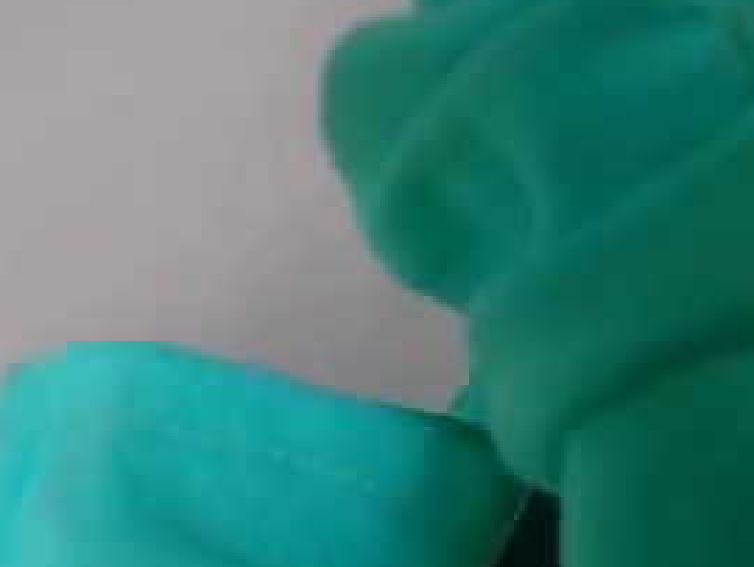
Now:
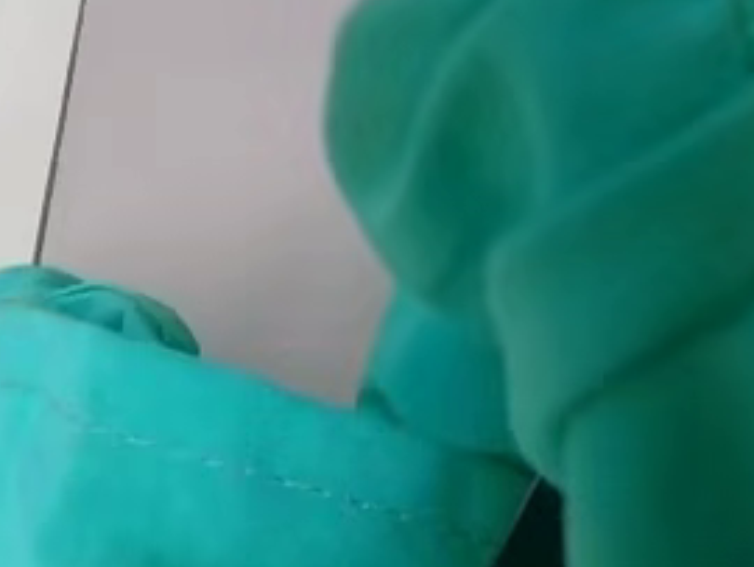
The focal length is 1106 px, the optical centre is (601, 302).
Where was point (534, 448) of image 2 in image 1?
on the gripper
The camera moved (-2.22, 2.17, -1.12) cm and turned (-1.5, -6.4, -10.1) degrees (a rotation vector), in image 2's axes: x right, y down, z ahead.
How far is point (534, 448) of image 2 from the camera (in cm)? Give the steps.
Match in image 1: it moves with the camera, so can't triangulate
Depth by eye ≈ 6.4 cm
